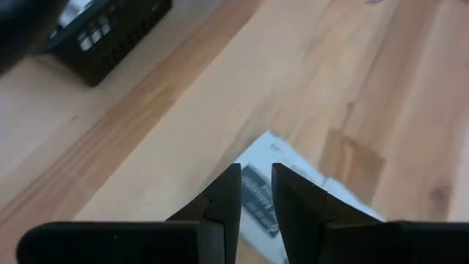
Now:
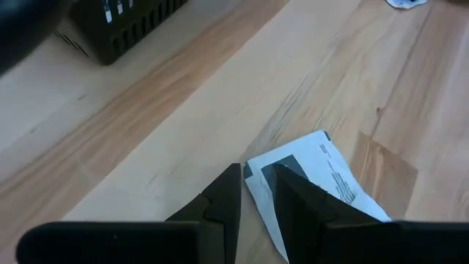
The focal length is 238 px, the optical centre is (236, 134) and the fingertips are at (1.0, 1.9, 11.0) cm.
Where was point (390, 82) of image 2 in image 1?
[361, 76]
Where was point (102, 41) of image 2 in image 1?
[86, 68]
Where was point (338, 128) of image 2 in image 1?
[310, 125]
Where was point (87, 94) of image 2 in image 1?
[78, 115]
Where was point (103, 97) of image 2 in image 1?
[93, 117]
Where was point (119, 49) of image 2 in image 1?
[102, 72]
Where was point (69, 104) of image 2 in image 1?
[63, 126]
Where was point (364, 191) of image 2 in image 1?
[334, 182]
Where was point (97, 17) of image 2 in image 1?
[77, 50]
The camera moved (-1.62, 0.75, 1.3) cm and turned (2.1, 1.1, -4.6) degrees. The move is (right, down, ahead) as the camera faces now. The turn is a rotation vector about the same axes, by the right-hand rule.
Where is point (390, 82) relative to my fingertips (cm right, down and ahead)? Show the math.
Match in image 1: (361, 76)
Lens distortion: small
Corrected for the turn = (361, 76) rotated by (-2.1, -1.1, 4.6) degrees = (358, 95)
Parallax in x = 358 - 390 = -32 px
Pixels from centre = 358 - 236 = 122 px
Depth = (focal length · move right - pixels from centre · move ahead) / parallax = (238 · (-1.62) - 122 · 1.3) / (-32) = (-385.56 - 158.6) / (-32) = -544.16 / (-32) = 17.0 cm
Right of the camera ≈ 11.2 cm
Down from the camera ≈ -3.7 cm
From the fingertips = (right, down, depth) - fingertips = (11.2, -3.7, 17.0) - (1.0, 1.9, 11.0) = (10.2, -5.6, 6.0) cm
Between the fingers? no
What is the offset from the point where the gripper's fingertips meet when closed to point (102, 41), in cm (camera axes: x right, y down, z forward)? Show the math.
Match in image 1: (86, 68)
Lens distortion: small
Corrected for the turn = (86, 68) rotated by (-2.1, -1.1, 4.6) degrees = (87, 65)
Parallax in y = 65 - 41 = 24 px
Pixels from centre = 65 - 134 = -69 px
Depth = (focal length · move down - pixels from centre · move ahead) / parallax = (238 · 0.75 - (-69) · 1.3) / 24 = (178.5 - (-89.7)) / 24 = 268.2 / 24 = 11.2 cm
Right of the camera = (x - centre x) · depth / focal length = (102 - 236) · 11.2 / 238 = -6.3 cm
Down from the camera = (y - centre y) · depth / focal length = (41 - 134) · 11.2 / 238 = -4.4 cm
From the fingertips = (right, down, depth) - fingertips = (-6.3, -4.4, 11.2) - (1.0, 1.9, 11.0) = (-7.3, -6.3, 0.2) cm
Between the fingers? no
